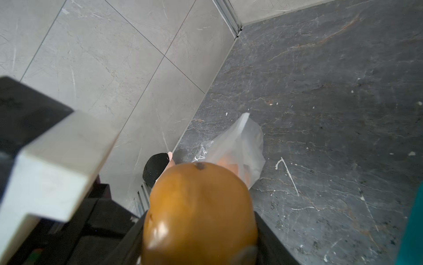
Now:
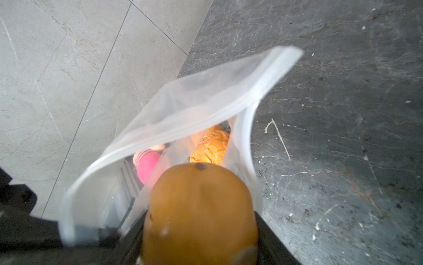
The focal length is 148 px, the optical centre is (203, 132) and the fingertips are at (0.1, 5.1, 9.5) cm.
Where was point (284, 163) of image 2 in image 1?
[293, 197]
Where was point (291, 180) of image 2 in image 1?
[300, 213]
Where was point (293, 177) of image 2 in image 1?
[302, 211]
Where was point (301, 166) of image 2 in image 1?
[308, 201]
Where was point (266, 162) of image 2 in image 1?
[278, 196]
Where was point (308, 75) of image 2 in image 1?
[310, 123]
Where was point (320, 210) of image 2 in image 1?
[327, 243]
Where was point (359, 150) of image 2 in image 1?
[357, 191]
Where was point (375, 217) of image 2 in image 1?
[375, 252]
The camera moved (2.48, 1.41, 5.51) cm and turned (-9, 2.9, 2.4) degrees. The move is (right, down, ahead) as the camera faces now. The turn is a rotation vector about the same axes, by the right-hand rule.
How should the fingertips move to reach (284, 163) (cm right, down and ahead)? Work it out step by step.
In image 1: (293, 197)
Lens distortion: small
Corrected for the turn = (293, 197) rotated by (9, -2.9, -2.4) degrees = (281, 166)
Parallax in x = 281 − 284 = -3 px, too small to triangulate
Depth ≈ 22.0 cm
Right of the camera ≈ 12.0 cm
Down from the camera ≈ 4.2 cm
Offset = (right, down, depth) − fingertips = (12.0, 4.2, 22.0) − (0.1, 5.1, 9.5) = (11.9, -0.9, 12.5) cm
Between the fingers? no
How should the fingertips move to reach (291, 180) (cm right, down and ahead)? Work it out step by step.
In image 1: (300, 213)
Lens distortion: small
Corrected for the turn = (300, 213) rotated by (9, -2.9, -2.4) degrees = (286, 180)
Parallax in x = 286 − 291 = -5 px, too small to triangulate
Depth ≈ 20.8 cm
Right of the camera ≈ 12.4 cm
Down from the camera ≈ 6.2 cm
Offset = (right, down, depth) − fingertips = (12.4, 6.2, 20.8) − (0.1, 5.1, 9.5) = (12.3, 1.1, 11.3) cm
Between the fingers? no
